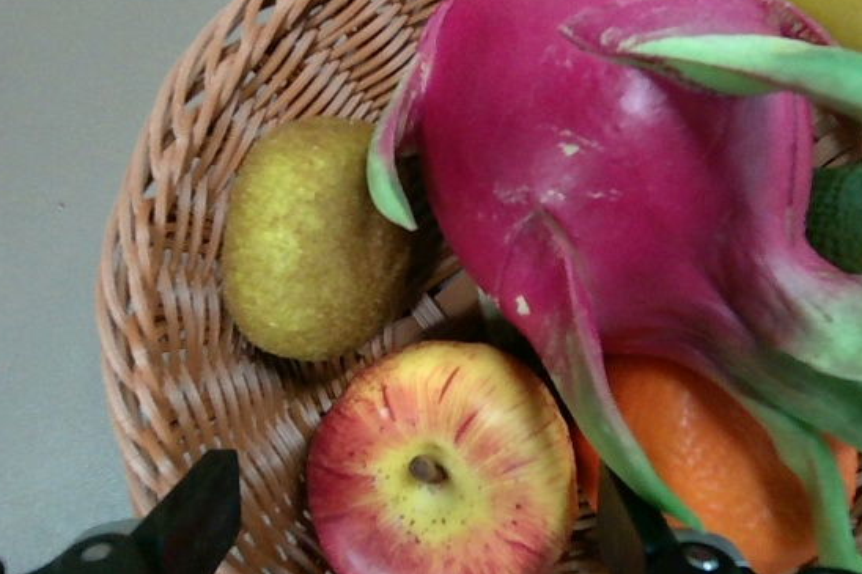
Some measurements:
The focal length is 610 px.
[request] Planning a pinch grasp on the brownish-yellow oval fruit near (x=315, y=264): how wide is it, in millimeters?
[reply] 49 mm
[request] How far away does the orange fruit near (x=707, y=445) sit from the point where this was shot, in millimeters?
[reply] 144 mm
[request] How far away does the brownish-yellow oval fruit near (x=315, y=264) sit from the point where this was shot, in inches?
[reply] 6.1 in
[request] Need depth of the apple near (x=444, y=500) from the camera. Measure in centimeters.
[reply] 14.7 cm
